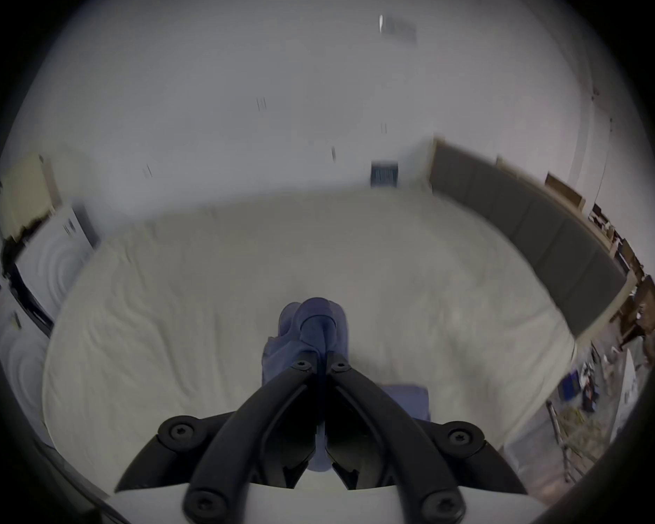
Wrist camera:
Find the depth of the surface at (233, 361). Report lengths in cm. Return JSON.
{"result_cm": 37.6}
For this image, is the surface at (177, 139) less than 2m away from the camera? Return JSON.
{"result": true}
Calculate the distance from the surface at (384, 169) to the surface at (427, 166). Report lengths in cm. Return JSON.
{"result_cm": 27.0}
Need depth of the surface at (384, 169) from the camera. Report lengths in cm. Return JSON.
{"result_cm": 106.5}
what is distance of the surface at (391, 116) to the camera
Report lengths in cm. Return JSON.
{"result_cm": 85.3}
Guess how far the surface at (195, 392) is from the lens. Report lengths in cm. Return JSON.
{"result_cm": 30.4}
